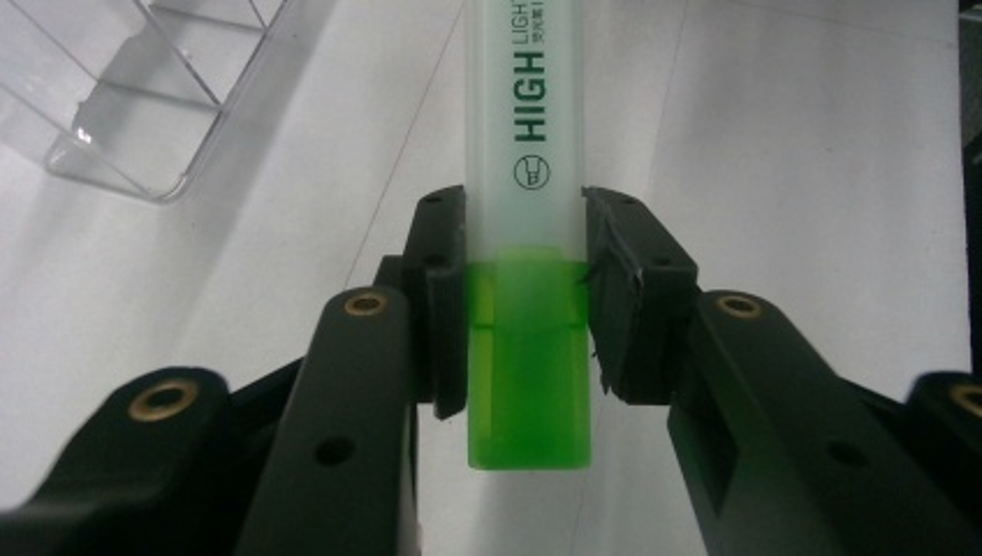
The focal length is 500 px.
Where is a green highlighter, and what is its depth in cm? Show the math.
Pixel: (526, 267)
Opposite edges: (467, 235), (583, 234)
Size in the image = √((583 − 467)² + (235 − 234)²) = 116 px
Physical size ≈ 2.1 cm
Depth = focal length × physical size ÷ size in the image = 500 × 2.1 ÷ 116 = 9.1 cm
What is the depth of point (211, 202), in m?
0.185
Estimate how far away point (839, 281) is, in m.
0.168
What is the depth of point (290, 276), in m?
0.173
